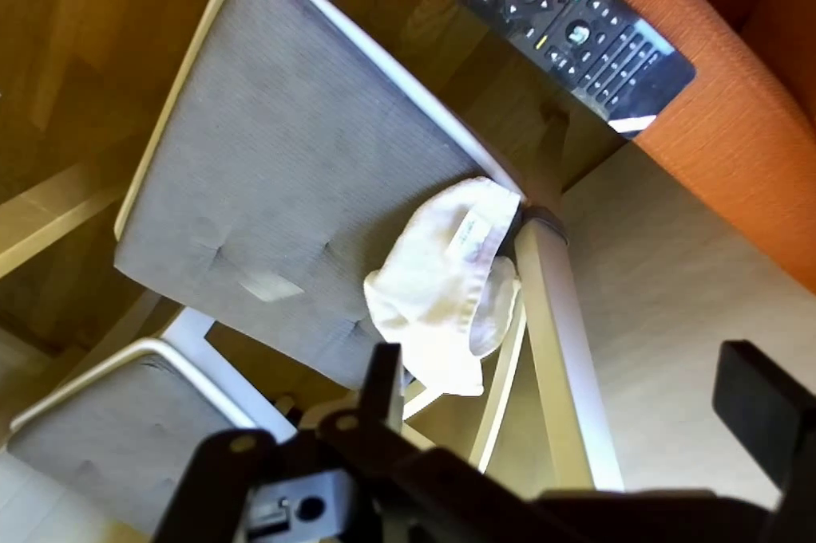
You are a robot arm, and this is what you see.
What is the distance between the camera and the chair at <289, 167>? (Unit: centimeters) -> 63.4 cm
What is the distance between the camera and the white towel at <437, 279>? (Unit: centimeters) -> 60.6 cm
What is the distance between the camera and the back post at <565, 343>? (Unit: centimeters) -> 49.7 cm
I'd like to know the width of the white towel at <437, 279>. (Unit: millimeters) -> 143 mm
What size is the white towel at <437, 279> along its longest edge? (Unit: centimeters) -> 22.9 cm
